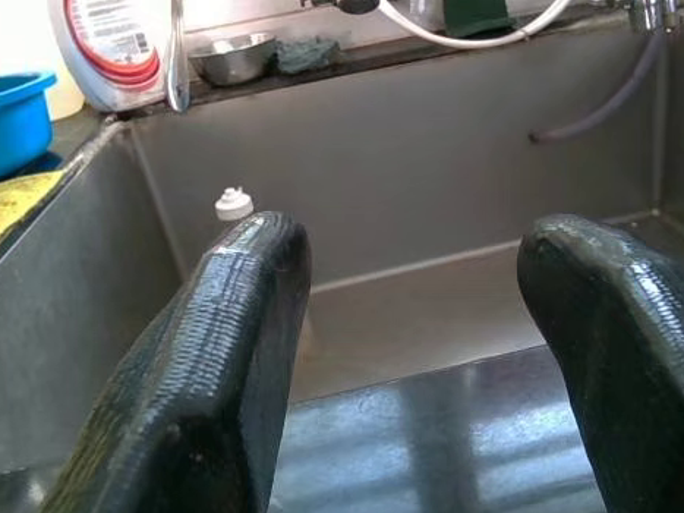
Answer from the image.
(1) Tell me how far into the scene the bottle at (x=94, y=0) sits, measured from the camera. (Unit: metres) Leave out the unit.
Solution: 0.477
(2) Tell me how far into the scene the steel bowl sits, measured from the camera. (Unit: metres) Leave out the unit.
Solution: 0.514
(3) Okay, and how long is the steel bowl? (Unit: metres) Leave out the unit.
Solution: 0.072
